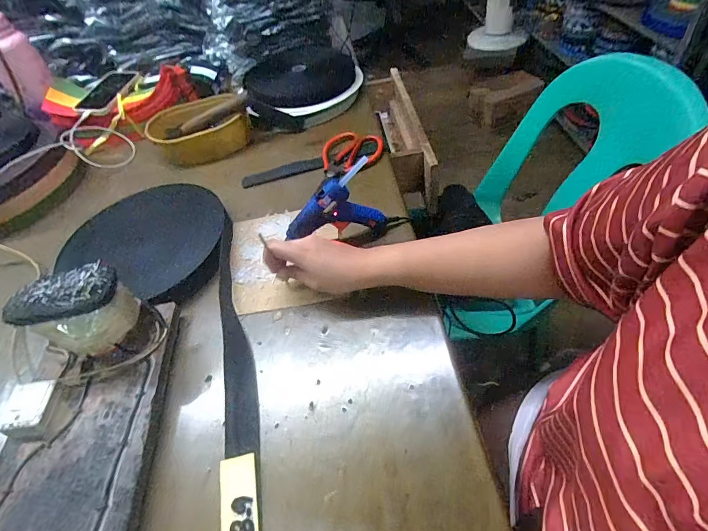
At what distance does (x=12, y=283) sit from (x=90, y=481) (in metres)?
0.36

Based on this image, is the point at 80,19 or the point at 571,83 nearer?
the point at 571,83

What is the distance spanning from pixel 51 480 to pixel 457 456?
0.36m

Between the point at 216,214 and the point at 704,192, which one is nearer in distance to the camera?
the point at 704,192

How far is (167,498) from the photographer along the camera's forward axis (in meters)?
0.33

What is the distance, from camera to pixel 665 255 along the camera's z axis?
0.23 m

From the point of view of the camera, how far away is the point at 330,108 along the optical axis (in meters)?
0.73

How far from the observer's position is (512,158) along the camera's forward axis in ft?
2.92

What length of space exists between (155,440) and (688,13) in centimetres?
155.9

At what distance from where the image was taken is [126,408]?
0.38 meters

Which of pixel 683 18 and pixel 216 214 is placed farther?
pixel 683 18

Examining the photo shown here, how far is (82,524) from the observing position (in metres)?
0.32

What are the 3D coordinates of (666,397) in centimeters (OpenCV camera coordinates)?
(16.1, 6.8, 19.6)

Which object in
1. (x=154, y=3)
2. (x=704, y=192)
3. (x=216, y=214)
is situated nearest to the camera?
(x=704, y=192)

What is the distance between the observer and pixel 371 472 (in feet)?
1.13

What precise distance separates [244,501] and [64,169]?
25.11 inches

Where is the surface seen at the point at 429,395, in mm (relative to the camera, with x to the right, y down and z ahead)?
(75, 128, 375)

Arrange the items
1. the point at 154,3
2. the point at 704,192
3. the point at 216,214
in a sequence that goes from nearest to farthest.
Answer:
the point at 704,192 < the point at 216,214 < the point at 154,3

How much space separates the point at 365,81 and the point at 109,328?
2.221 feet

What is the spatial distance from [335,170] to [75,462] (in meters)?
0.50

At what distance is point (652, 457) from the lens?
0.20 metres

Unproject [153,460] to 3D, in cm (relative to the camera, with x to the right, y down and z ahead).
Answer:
(-18.4, 17.9, 34.9)

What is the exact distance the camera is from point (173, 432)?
368 millimetres
